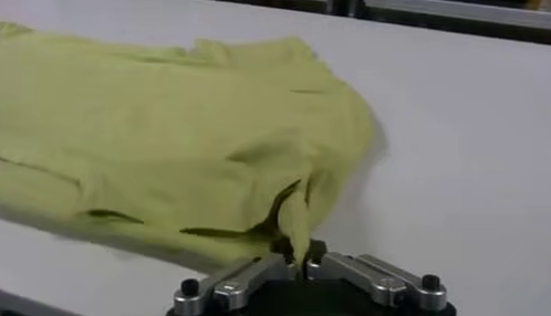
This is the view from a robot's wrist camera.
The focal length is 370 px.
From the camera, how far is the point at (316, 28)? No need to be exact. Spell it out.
Fifty-nine centimetres.

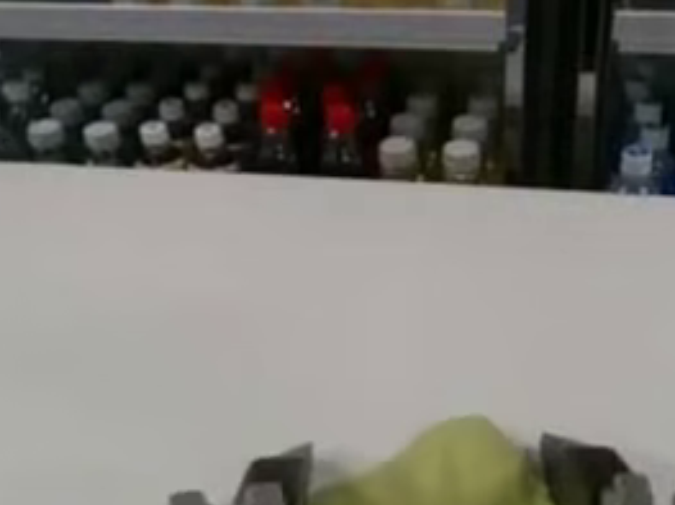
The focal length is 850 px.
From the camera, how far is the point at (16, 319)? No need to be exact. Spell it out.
Thirty centimetres.

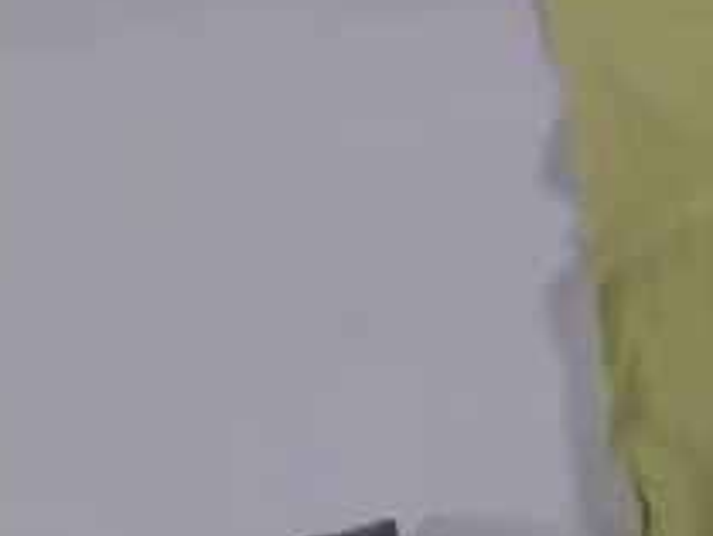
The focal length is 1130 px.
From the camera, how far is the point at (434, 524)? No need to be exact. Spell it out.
Twenty-four centimetres.

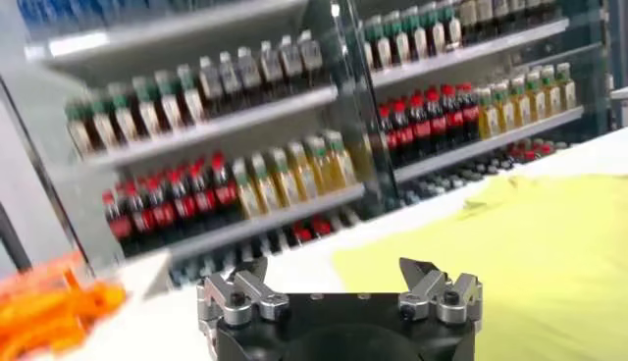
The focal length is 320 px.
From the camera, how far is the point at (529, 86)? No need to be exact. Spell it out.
One hundred twenty-seven centimetres.

